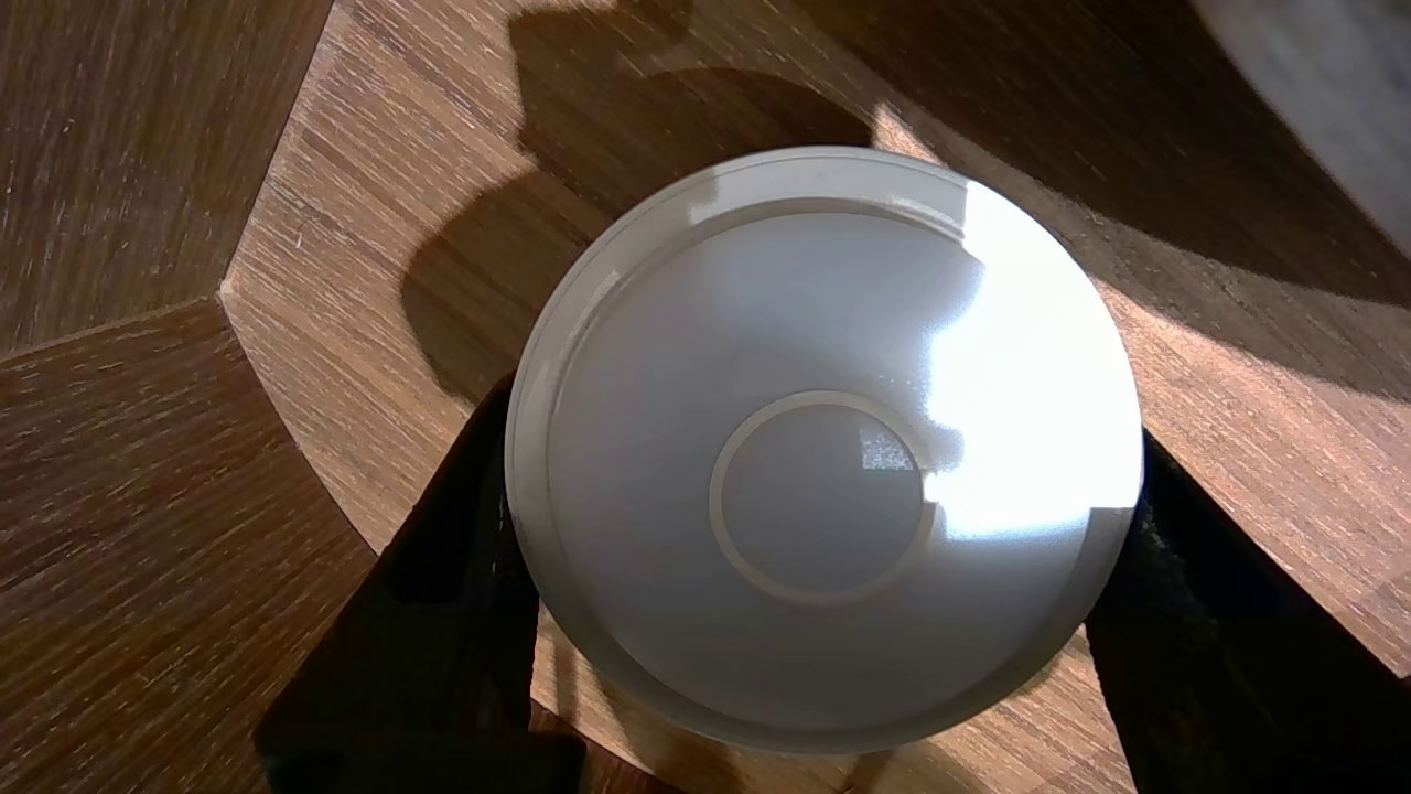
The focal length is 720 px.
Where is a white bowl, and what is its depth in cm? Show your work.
Pixel: (821, 332)
Endpoints: (553, 293), (1093, 606)
Apparent span = sqrt((1093 - 553)**2 + (606 - 293)**2) = 624 px
True span ~ 6.8 cm
Distance from the camera = focal length * true span / apparent span = 720 * 6.8 / 624 = 7.8 cm
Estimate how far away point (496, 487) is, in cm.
8.2
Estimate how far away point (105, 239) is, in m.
0.13
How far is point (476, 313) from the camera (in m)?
0.15
